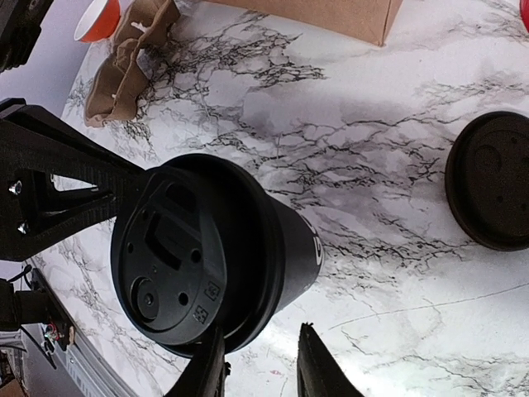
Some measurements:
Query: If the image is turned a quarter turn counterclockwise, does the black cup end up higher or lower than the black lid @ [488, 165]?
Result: Lower.
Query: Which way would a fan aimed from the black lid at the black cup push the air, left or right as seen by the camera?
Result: Left.
